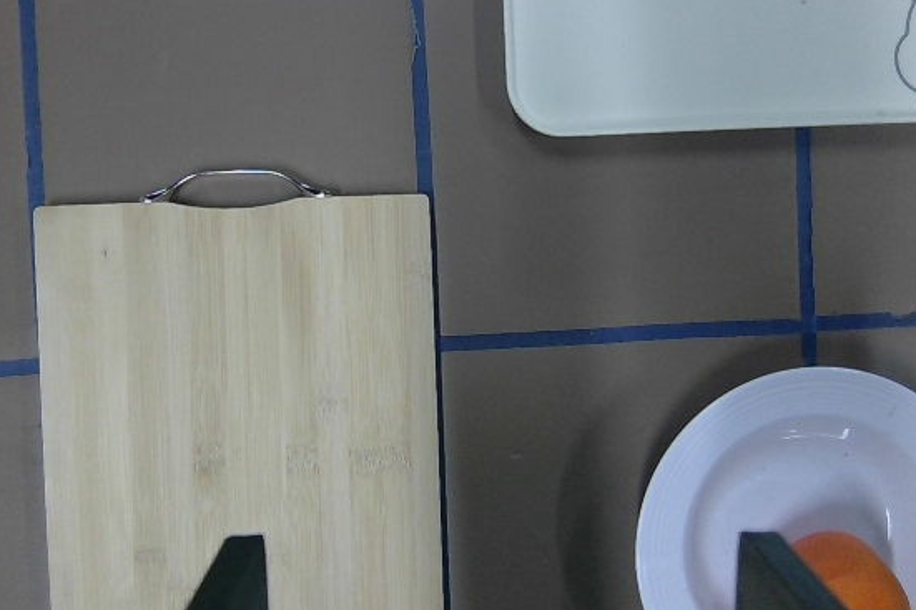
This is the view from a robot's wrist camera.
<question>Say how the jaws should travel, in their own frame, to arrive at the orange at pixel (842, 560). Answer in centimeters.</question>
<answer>22.0 centimeters right, then 13.7 centimeters down, then 27.1 centimeters forward</answer>
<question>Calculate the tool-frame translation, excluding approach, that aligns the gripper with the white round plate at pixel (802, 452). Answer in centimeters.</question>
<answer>21.5 centimeters right, then 8.9 centimeters down</answer>
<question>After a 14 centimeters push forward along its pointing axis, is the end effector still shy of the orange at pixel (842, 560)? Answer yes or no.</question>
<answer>Yes</answer>
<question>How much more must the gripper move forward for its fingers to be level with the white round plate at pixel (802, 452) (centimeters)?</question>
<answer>31.7 centimeters</answer>
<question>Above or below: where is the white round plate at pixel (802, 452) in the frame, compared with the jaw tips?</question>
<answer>Above</answer>
